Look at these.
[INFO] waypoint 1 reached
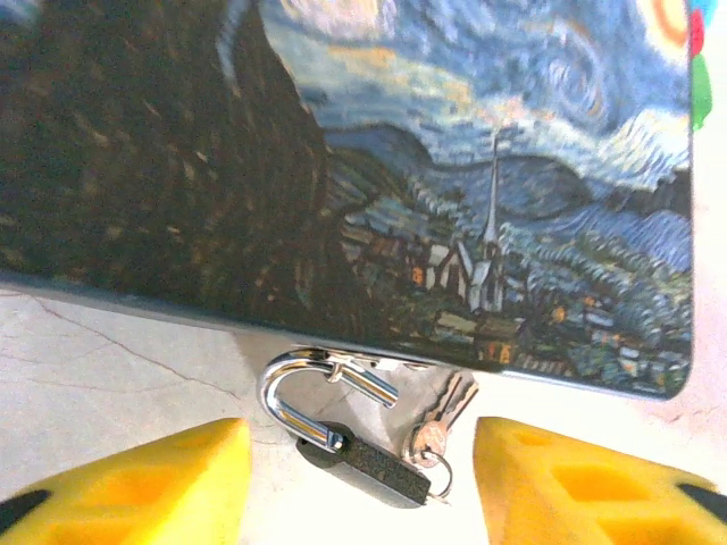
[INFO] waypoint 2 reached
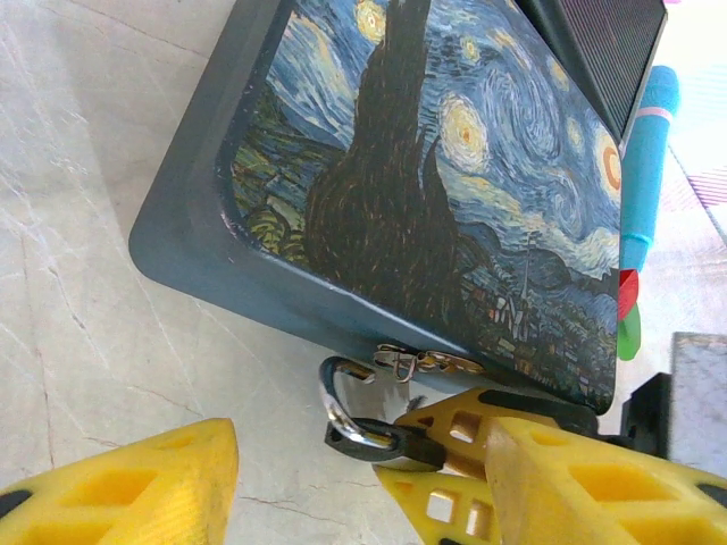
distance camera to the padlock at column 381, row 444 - 13.8 cm
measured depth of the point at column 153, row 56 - 14.9 cm
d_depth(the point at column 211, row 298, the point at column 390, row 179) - 3.5 cm
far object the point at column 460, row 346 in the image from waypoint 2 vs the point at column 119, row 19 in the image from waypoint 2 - The point at column 119, row 19 in the image from waypoint 2
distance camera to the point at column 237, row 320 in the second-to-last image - 6.1 cm
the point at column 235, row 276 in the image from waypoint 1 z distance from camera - 6.1 cm
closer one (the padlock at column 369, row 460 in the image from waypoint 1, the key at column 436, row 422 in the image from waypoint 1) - The padlock
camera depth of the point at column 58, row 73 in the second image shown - 13.0 cm
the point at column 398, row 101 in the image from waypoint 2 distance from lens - 11.2 cm
